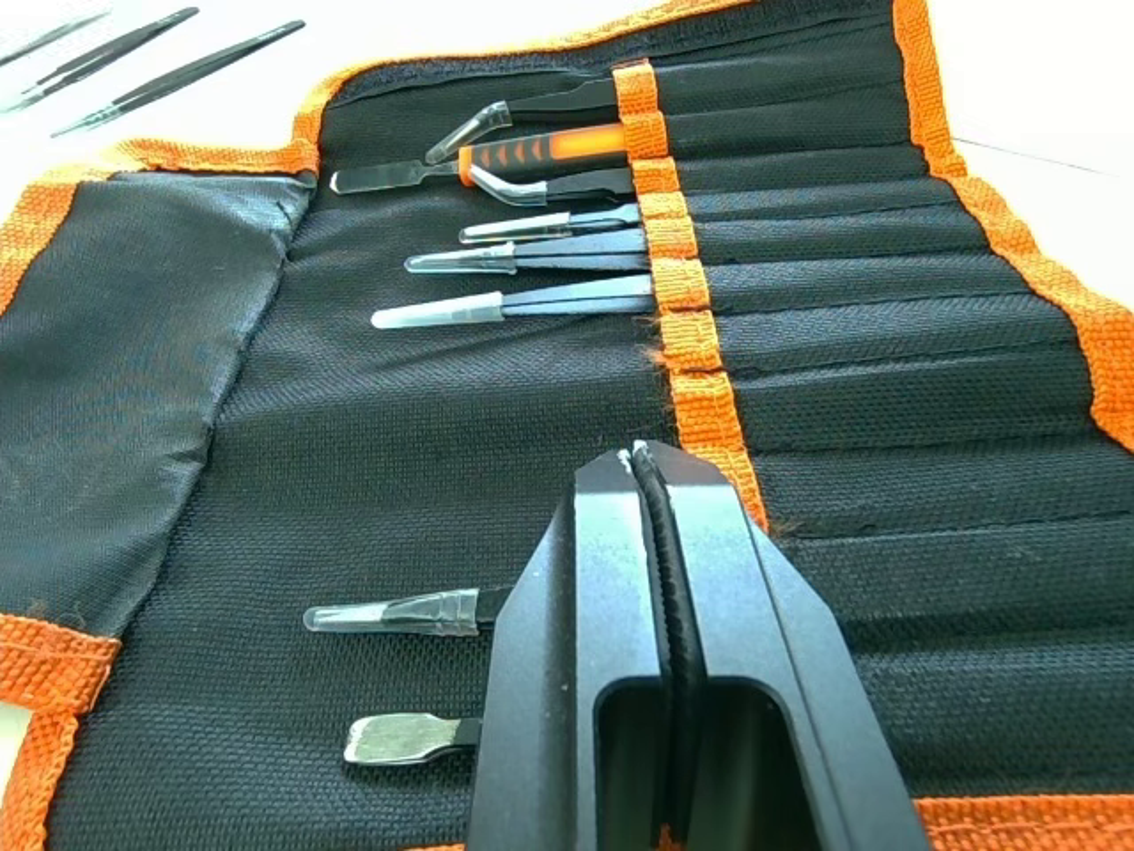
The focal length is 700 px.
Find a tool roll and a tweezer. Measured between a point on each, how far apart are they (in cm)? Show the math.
Tool roll: at (234, 456), depth ≈ 12.5 cm
Tweezer: at (615, 293), depth ≈ 13.9 cm
Offset across the image ≈ 7.7 cm
Depth offset = 13.9 − 12.5 = 1.4 cm
Distance = √(offset across the image² + depth offset²) = √(7.7² + 1.4²) = 7.8 cm
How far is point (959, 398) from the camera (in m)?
0.12
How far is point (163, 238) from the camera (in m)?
0.15
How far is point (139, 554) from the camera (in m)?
0.11
